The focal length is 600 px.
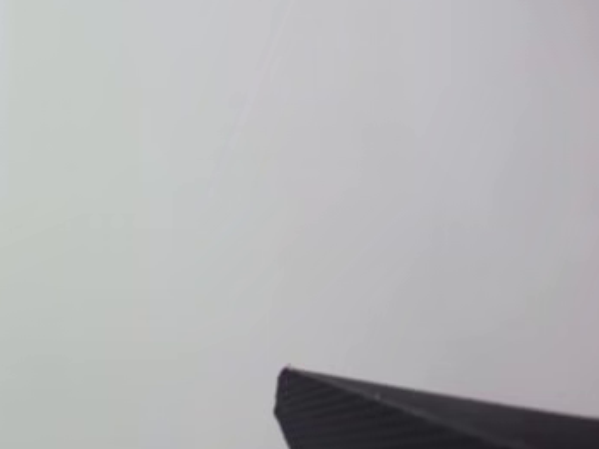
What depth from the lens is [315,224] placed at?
0.57 meters

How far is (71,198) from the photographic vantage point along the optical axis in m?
0.52

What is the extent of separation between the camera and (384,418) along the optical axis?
73 mm

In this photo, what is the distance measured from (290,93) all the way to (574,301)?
1.315 feet

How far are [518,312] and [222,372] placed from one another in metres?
0.33

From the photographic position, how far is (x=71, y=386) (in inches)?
20.11

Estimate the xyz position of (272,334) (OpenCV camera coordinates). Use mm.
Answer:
(-23, 103, 557)

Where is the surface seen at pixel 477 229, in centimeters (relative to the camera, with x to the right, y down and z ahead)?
(19.2, 0.5, 61.2)

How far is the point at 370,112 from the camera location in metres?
0.59

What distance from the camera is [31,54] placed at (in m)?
0.53

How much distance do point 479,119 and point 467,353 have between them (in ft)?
0.79

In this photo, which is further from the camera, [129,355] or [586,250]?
[586,250]

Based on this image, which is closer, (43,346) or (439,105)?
(43,346)

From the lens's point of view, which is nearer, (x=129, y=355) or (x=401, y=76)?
(x=129, y=355)

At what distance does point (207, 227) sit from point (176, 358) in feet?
0.41

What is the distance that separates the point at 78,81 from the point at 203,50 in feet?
0.41

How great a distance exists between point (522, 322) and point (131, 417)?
422 millimetres

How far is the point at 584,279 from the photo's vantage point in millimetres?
644

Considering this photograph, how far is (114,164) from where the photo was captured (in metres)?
0.54

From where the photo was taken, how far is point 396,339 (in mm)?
585

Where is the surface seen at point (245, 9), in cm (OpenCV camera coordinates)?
(-4.5, -21.4, 57.0)
